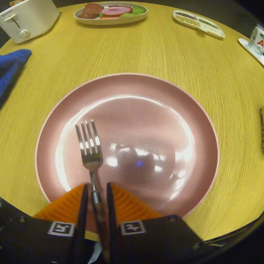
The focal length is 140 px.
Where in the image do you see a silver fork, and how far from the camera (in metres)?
(90, 148), 0.152 metres

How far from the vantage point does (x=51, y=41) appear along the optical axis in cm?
22.1

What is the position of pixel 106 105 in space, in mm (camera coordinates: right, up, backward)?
(-30, 37, -165)

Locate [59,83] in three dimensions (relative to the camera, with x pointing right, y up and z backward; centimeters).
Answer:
(-10.8, 8.8, -18.6)

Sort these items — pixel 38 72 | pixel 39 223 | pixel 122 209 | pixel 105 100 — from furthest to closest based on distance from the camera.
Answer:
pixel 38 72
pixel 105 100
pixel 122 209
pixel 39 223

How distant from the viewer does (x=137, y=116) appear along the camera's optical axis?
0.541 ft

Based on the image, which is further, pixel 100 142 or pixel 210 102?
pixel 210 102

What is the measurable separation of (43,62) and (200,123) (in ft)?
0.933

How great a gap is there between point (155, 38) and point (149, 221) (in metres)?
0.318

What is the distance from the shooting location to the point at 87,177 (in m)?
0.145

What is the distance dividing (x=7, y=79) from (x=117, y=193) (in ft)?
0.866

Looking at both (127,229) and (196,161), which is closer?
(127,229)

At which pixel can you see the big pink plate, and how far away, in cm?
(165,99), 16.3 cm

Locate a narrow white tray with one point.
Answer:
(199, 23)

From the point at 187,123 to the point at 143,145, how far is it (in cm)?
6.0

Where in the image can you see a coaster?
[262, 60]

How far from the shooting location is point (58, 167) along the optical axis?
0.468 ft

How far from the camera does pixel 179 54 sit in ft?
0.692

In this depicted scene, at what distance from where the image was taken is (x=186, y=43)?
225mm

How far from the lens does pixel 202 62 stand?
209mm

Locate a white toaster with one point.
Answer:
[28,16]

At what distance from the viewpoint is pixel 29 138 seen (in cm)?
16.0
